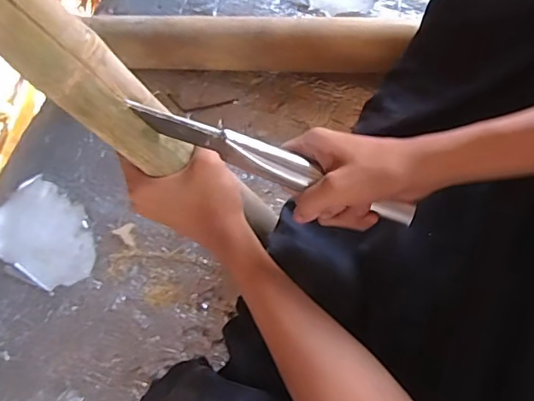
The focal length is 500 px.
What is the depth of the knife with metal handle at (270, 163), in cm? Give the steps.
Edge pixels: (130, 102), (408, 225)
Actual span ≈ 26.4 cm
Apparent span = √((408 − 130)² + (225 − 102)²) = 304 px
Distance from the camera = focal length × actual span ÷ apparent span = 500 × 26.4 ÷ 304 = 43.4 cm
